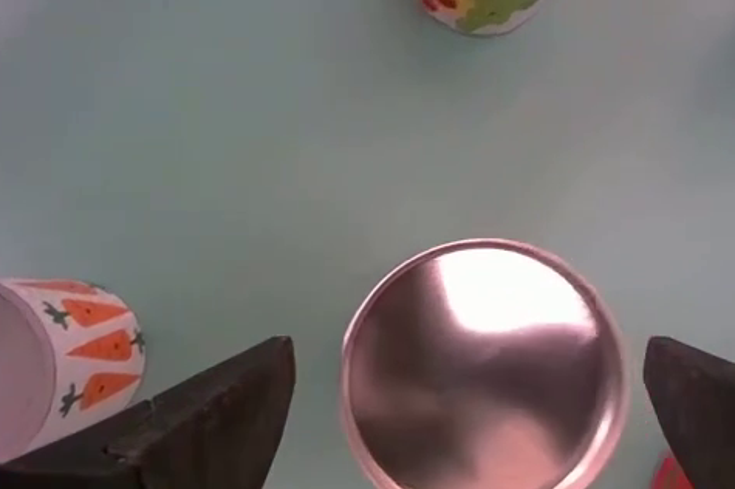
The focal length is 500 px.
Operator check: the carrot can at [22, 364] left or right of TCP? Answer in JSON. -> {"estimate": "left"}
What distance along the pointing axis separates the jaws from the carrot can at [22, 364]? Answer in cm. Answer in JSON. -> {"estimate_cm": 3.4}
